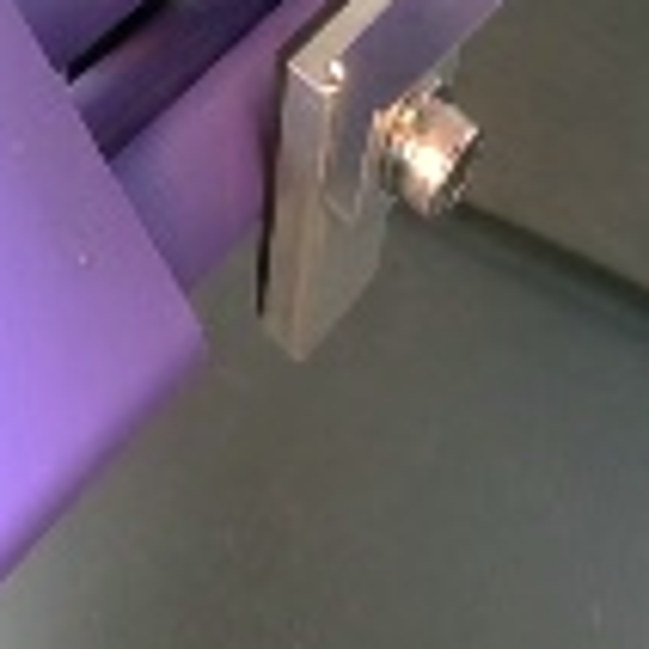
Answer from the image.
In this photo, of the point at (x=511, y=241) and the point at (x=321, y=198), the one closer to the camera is the point at (x=321, y=198).
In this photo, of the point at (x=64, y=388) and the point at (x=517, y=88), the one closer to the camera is the point at (x=64, y=388).
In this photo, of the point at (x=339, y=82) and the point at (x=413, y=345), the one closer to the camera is the point at (x=339, y=82).
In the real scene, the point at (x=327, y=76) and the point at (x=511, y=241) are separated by 19.1 centimetres, point to point.
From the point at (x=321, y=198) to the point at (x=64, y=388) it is 3.8 centimetres.
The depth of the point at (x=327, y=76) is 10.7 centimetres.
